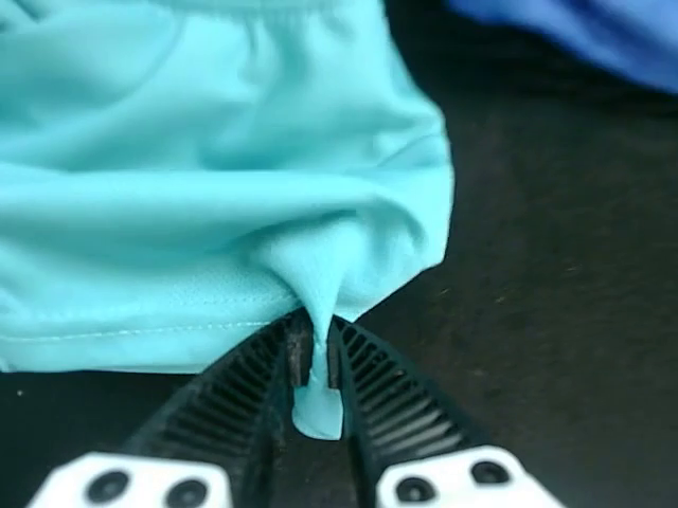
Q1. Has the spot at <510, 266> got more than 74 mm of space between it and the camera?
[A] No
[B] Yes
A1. B

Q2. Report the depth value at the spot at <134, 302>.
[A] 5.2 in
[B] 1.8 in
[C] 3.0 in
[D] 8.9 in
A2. A

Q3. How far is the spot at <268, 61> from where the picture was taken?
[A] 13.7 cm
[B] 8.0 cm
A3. A

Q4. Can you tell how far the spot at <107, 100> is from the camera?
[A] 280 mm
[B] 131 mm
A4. B

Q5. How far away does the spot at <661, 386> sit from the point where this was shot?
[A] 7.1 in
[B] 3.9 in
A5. A

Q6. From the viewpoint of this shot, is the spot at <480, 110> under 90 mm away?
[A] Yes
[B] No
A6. B

